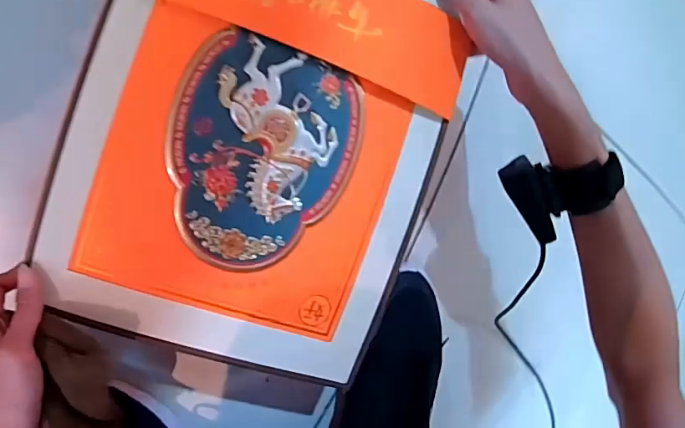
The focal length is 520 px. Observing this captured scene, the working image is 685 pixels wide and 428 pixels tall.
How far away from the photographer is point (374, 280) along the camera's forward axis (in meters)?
0.40

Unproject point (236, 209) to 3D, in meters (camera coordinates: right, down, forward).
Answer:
(-0.074, -0.003, 0.353)

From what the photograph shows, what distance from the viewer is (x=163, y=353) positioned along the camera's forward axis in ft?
1.50

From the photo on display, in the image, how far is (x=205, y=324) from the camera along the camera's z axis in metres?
0.36

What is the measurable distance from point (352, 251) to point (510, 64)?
7.33 inches

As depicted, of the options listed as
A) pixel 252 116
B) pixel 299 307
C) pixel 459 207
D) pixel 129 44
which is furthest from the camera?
pixel 459 207

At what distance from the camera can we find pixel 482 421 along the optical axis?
0.65 m

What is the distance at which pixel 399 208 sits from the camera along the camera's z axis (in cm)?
39.9

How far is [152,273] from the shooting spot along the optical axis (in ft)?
1.11

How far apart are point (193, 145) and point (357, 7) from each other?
15.6cm

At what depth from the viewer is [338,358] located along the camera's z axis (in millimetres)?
402

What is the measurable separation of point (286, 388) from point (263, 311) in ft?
0.55

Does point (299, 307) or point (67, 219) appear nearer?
point (67, 219)

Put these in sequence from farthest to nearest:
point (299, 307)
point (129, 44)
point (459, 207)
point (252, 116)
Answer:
point (459, 207)
point (299, 307)
point (252, 116)
point (129, 44)

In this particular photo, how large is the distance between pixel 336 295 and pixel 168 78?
0.664 feet

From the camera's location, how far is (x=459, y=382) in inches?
23.72

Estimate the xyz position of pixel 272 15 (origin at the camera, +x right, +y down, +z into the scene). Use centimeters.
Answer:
(-4.4, -13.7, 33.4)

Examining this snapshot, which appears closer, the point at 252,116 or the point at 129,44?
the point at 129,44

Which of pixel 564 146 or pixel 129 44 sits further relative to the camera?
pixel 564 146

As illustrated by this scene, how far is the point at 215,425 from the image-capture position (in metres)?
0.49

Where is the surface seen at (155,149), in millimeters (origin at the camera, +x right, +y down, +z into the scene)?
(-124, -44, 325)

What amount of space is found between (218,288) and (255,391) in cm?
18.3

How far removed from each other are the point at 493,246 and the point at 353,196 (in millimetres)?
250
